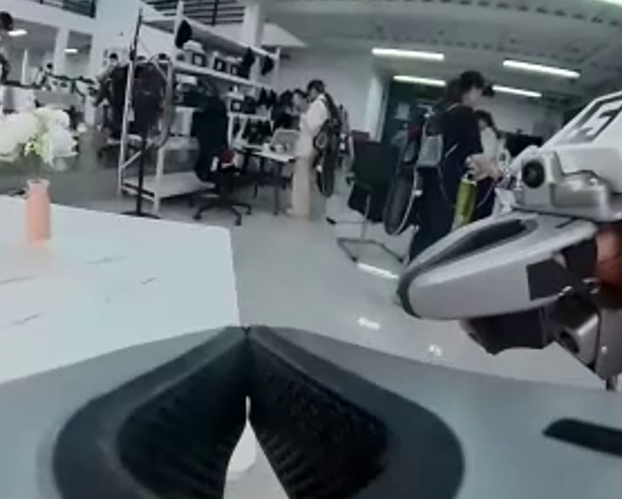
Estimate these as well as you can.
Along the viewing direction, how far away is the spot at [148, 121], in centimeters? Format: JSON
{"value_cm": 282}
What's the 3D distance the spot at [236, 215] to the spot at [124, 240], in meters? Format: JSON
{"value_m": 2.68}
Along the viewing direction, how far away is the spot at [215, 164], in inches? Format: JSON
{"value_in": 126}
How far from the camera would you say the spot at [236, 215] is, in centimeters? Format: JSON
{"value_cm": 337}
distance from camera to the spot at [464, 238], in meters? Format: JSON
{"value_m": 0.22}
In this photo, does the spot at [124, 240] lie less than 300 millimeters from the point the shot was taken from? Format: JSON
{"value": false}
